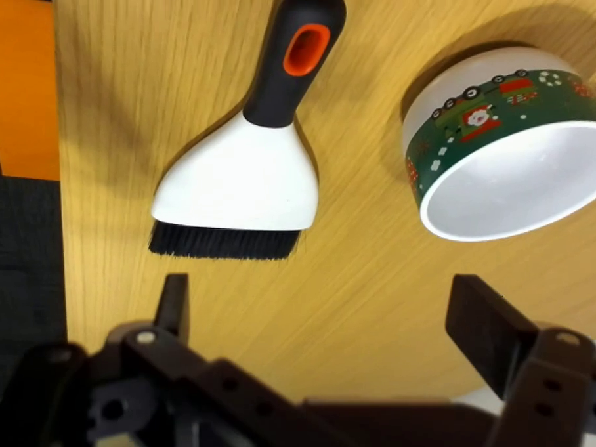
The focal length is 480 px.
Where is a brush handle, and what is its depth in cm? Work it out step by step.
Location: (306, 25)
Endpoints: (263, 46), (317, 70)
Size in pixels = √((317 - 263)² + (70 - 46)²) = 59 px
Actual size ≈ 3.5 cm
Distance = focal length × actual size / size in pixels = 480 × 3.5 / 59 = 28.5 cm
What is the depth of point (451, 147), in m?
0.29
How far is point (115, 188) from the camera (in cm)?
40.9
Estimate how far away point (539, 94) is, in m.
0.27
